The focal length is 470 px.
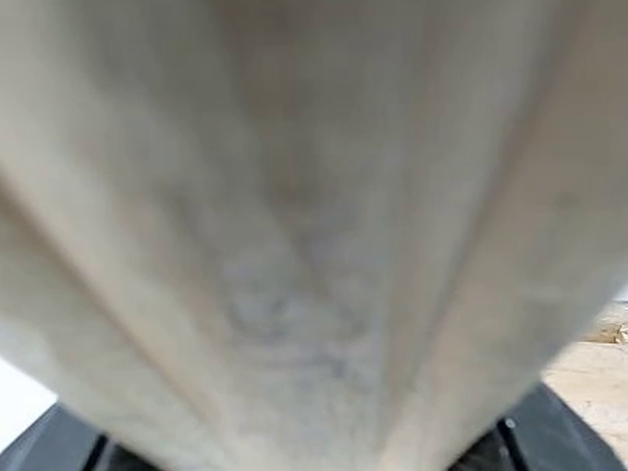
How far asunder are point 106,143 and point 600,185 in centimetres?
3.5

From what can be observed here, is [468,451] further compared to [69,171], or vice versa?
[468,451]

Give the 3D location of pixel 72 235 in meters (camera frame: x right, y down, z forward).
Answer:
(-0.018, 0.000, 0.037)

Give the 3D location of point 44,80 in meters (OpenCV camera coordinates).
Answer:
(-0.016, -0.009, 0.030)

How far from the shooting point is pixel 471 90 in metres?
0.031

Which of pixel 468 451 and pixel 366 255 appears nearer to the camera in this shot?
pixel 366 255

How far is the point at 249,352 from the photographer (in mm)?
45

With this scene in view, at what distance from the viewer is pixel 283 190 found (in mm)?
34

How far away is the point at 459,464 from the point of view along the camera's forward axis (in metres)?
0.067

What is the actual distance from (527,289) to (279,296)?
0.072 feet

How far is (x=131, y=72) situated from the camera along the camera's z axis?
30 millimetres

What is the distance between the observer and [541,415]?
6.0 centimetres

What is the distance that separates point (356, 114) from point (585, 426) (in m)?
0.055

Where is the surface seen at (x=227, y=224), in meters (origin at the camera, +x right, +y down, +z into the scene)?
(-0.006, -0.001, 0.036)

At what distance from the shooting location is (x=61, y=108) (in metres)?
0.031

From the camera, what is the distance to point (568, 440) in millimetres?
57

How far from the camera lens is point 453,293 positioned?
0.042m

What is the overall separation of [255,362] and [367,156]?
2.5 cm

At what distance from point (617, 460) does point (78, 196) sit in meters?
0.067

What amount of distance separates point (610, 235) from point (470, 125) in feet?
0.052
